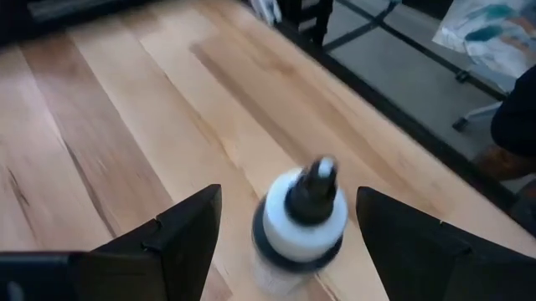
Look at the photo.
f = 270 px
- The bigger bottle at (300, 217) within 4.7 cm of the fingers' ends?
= yep
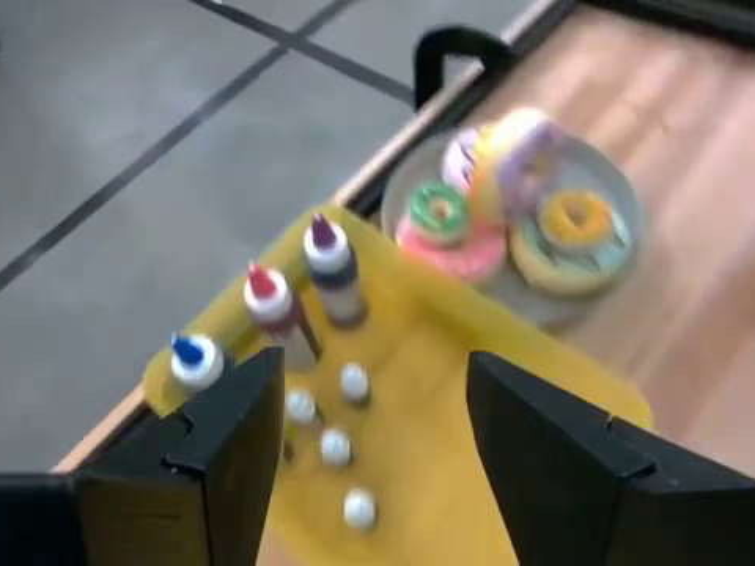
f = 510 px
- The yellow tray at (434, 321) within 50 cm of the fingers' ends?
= yep
